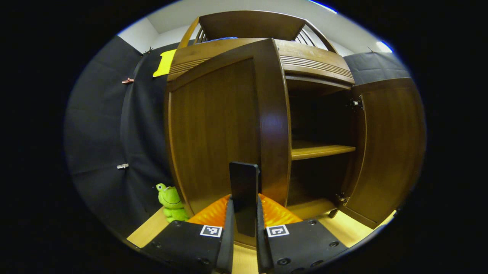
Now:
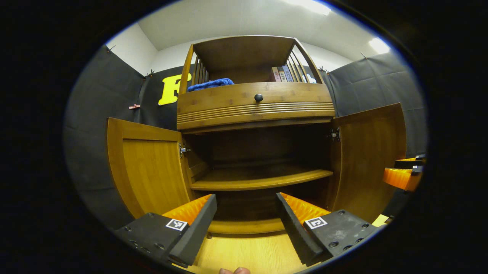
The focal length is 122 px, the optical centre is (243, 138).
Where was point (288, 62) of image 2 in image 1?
[297, 39]
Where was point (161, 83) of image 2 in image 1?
[159, 57]
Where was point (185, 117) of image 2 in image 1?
[179, 67]
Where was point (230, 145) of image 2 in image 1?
hidden
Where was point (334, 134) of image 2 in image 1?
[356, 102]
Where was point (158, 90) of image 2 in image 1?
[154, 64]
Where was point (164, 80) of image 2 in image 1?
[162, 54]
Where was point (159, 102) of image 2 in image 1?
[154, 74]
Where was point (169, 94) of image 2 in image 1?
[165, 66]
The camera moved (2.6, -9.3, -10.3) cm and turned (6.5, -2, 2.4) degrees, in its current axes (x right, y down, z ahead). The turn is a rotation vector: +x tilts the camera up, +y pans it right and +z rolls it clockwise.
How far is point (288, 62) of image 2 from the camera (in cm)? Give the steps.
Match in image 1: (297, 39)
Lens distortion: too large to triangulate
Depth by eye ≈ 62.3 cm
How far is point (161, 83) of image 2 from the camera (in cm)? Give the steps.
Match in image 1: (159, 57)
Lens distortion: too large to triangulate
Depth by eye ≈ 77.1 cm
